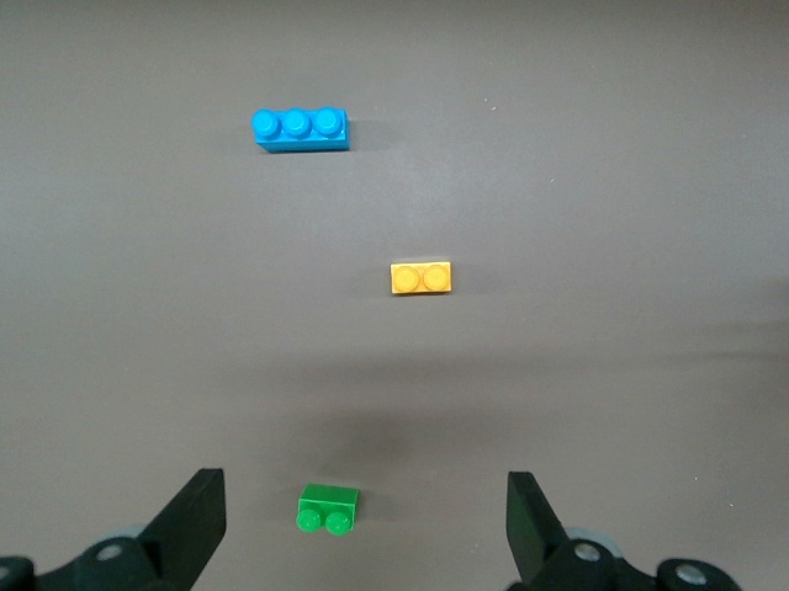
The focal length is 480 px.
Going sideways, which direction moves the gripper toward the blue brick at x=297, y=129: right or left? Answer: left
With respect to the blue brick at x=297, y=129, does the green brick at x=327, y=505 appear down or up in the frame? Answer: down
Is the small two-stud yellow block at x=412, y=277 out of reach for the gripper fingertips if they can only go 24 cm in a straight line? Answer: yes
Assess: does a 15 cm forward motion of the gripper leave the fingertips short of the blue brick at x=297, y=129? Answer: yes
Which sideways move, left or right, gets the gripper away from the green brick at x=327, y=505? Answer: right
